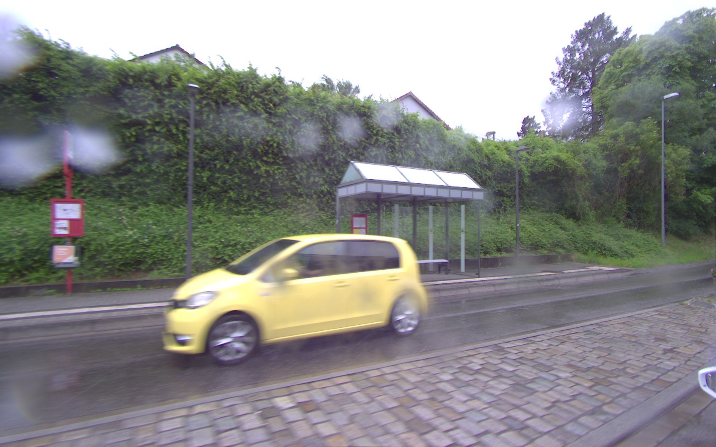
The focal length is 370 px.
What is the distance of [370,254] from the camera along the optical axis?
5427 millimetres

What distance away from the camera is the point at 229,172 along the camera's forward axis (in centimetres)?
1114

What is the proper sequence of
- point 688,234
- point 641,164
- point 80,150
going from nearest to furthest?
point 80,150 → point 641,164 → point 688,234

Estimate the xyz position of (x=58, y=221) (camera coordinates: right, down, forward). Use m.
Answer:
(-6.15, -0.10, 7.47)

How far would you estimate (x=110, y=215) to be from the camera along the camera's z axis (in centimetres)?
910

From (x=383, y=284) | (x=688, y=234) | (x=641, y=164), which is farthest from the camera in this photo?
(x=688, y=234)

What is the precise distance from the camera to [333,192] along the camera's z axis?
12.6 metres

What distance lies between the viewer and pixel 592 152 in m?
20.4

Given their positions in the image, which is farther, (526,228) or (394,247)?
(526,228)

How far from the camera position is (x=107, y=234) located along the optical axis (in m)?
8.41

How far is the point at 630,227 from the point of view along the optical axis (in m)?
20.0

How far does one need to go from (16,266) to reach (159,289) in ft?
10.4

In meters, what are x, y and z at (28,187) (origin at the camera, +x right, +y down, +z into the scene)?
(-8.38, -0.93, 9.27)

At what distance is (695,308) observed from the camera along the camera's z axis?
6703 mm

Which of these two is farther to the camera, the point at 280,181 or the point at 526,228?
the point at 526,228

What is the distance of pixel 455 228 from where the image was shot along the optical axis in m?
14.1

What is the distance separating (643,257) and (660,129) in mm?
9491

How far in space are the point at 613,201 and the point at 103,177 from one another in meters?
23.9

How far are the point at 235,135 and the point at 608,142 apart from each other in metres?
20.4

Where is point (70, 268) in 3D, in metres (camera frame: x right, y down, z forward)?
(-6.39, 0.90, 8.10)

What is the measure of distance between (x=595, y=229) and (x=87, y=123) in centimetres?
2201

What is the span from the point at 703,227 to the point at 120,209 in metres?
39.6

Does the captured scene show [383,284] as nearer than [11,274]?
Yes
